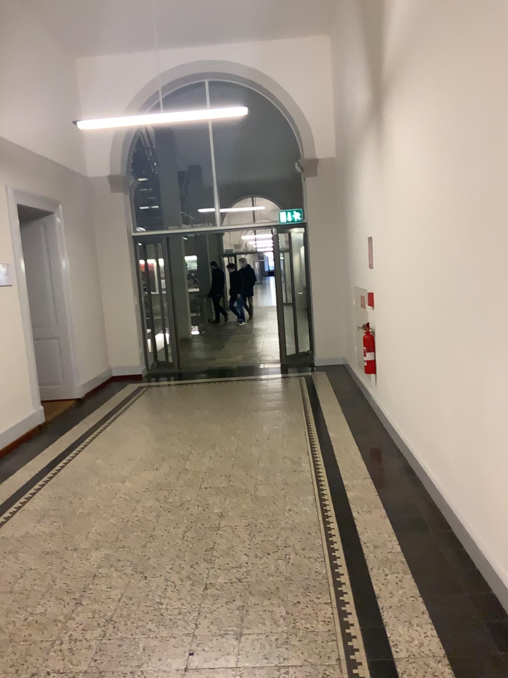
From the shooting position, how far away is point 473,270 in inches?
100.0

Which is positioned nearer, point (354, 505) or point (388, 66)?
point (354, 505)

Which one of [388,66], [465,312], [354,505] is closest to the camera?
[465,312]

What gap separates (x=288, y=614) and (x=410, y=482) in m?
1.60

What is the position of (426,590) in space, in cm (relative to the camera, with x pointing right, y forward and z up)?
(79, 256, -118)

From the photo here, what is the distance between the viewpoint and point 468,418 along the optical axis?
108 inches

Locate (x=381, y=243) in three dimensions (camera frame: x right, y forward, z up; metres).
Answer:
(1.12, 4.89, 0.76)

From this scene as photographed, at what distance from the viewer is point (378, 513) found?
3.35 metres

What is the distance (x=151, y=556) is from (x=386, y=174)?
3.23 meters

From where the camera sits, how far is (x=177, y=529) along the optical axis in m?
3.36

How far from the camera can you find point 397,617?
2.40 meters

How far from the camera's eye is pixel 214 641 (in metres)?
2.35

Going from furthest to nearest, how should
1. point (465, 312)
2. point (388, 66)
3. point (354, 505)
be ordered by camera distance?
point (388, 66), point (354, 505), point (465, 312)

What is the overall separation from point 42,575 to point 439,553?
206 centimetres

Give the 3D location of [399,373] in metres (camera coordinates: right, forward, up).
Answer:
(1.13, 4.34, -0.32)

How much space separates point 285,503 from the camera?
362 centimetres

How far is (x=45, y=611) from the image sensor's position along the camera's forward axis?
2.63 metres

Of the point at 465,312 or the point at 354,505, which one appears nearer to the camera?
the point at 465,312

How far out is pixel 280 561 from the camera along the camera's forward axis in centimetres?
291

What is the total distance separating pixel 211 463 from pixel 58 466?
127cm

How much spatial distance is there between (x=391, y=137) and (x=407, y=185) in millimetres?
594

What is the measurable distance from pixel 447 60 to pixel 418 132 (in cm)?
64
